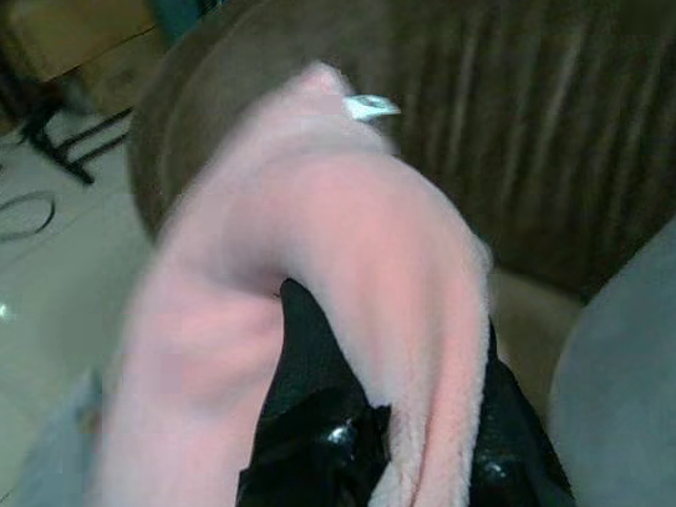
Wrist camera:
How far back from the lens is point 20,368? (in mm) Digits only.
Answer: 1067
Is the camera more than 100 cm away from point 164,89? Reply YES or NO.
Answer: NO
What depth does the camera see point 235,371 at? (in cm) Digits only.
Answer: 10.8
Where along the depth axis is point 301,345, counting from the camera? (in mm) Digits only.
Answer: 66
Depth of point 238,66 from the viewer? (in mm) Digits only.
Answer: 547
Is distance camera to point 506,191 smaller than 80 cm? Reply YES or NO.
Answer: YES
